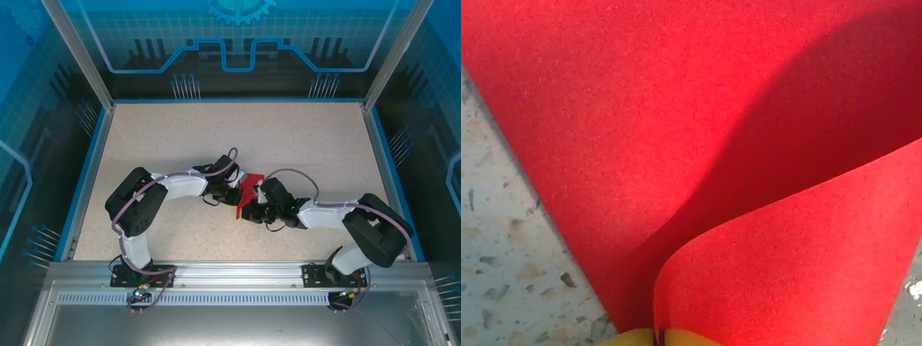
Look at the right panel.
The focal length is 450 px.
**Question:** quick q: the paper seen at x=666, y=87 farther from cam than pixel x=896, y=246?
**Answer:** No

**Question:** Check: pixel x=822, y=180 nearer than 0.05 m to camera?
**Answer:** No

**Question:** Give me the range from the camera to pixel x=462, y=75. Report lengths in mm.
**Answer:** 73 mm

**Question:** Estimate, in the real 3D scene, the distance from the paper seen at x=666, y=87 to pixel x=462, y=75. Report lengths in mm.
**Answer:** 37 mm

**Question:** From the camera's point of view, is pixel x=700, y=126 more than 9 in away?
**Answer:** No

